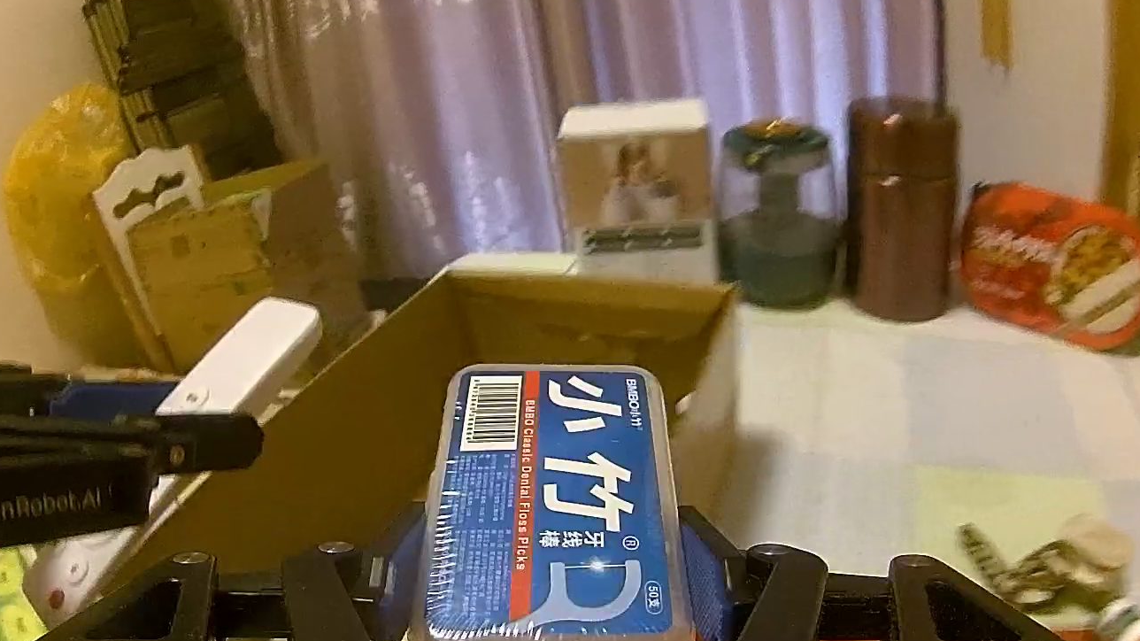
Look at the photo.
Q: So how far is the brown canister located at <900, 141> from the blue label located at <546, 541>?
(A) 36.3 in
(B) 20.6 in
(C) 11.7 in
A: (B) 20.6 in
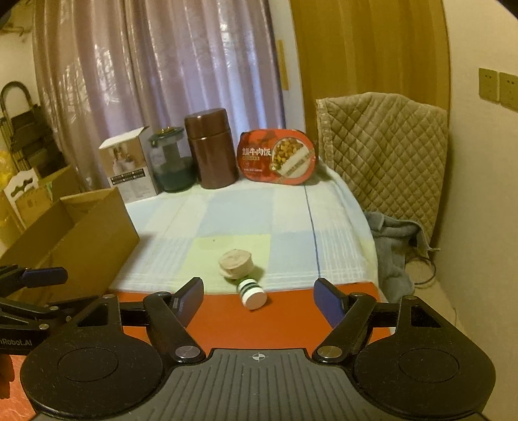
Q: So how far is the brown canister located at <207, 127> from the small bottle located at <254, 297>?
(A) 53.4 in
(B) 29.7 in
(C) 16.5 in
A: (C) 16.5 in
